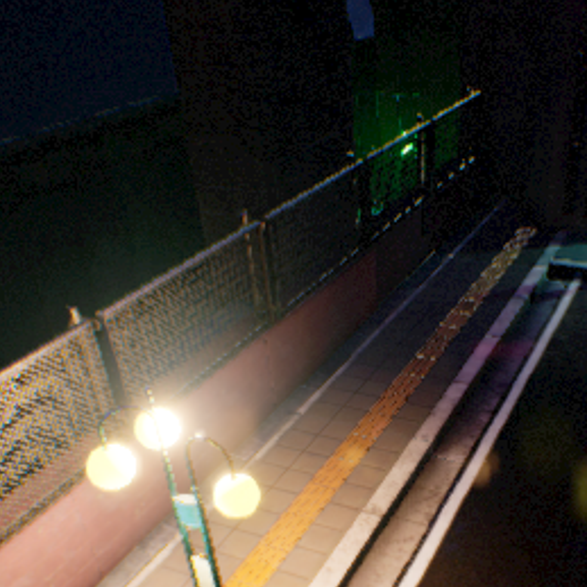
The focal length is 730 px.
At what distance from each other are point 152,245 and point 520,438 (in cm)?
2077

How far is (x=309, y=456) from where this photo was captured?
311 inches

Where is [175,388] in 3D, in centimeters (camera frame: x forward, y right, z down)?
(705, -108, 94)

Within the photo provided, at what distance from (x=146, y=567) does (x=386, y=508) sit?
233cm

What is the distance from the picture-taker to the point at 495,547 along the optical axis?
21.4 ft

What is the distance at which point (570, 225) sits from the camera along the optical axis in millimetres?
13674

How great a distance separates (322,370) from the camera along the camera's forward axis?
31.5ft

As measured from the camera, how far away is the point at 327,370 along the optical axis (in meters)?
9.60

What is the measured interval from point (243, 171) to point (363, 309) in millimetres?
2693

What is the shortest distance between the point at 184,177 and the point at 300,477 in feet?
72.4

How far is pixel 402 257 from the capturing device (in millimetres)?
11993

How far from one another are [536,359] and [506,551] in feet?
13.1

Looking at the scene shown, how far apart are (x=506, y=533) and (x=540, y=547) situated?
371 millimetres

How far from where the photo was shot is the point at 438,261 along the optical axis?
42.0ft

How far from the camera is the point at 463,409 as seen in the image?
8810 millimetres

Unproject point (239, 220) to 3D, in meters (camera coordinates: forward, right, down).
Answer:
(11.90, -0.75, -0.99)

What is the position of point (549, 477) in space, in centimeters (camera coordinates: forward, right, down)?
(741, 279, 197)

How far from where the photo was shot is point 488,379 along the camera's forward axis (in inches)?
371
